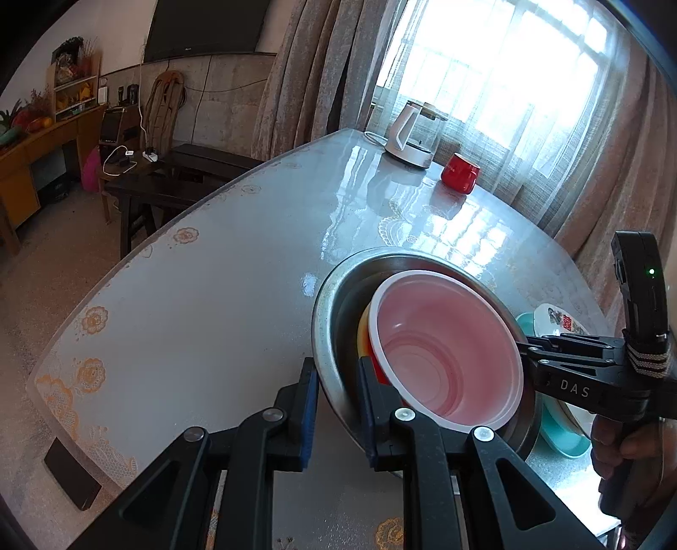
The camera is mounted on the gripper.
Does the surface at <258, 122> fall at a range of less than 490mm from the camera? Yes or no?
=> no
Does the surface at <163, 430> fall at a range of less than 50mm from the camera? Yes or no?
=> no
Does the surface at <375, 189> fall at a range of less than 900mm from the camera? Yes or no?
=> yes
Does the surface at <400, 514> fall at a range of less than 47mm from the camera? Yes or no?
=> no
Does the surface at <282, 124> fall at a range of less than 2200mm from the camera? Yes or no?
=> yes
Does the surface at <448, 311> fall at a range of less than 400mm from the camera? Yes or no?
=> yes
